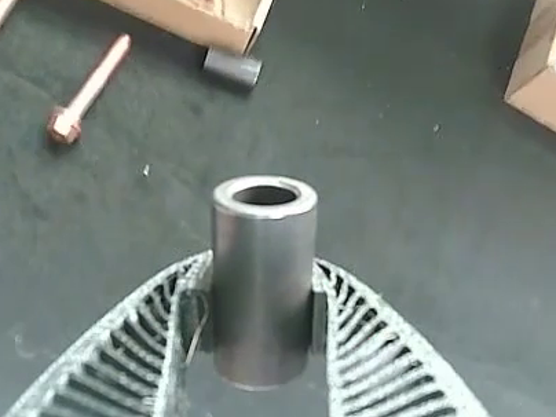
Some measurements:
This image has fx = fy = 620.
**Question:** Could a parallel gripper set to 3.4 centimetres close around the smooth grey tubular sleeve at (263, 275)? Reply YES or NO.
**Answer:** YES.

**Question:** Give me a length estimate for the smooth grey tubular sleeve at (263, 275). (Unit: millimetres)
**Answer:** 43 millimetres.

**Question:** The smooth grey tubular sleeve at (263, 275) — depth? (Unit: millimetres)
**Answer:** 118 millimetres.

